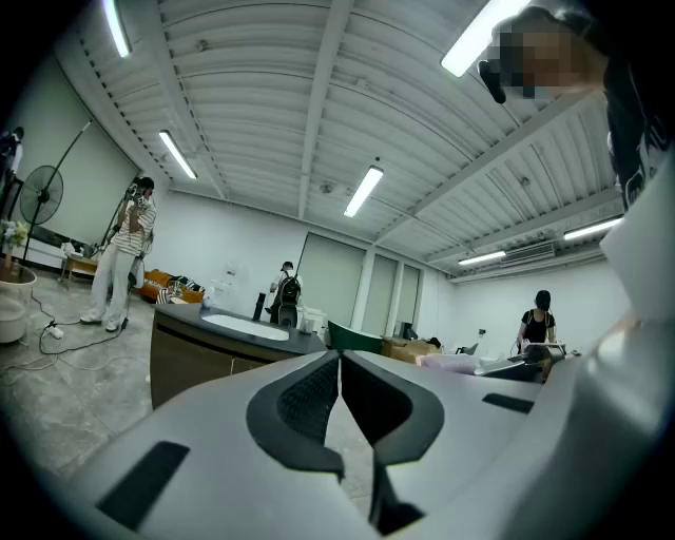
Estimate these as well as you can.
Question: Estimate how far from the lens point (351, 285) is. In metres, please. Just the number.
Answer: 3.961

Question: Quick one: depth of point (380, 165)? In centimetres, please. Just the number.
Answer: 199.6

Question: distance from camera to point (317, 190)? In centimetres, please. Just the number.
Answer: 283.9

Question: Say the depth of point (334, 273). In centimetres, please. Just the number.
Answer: 389.7

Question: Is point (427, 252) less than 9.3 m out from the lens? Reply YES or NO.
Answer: YES.

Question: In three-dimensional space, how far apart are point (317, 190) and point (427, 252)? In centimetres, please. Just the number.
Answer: 332.2

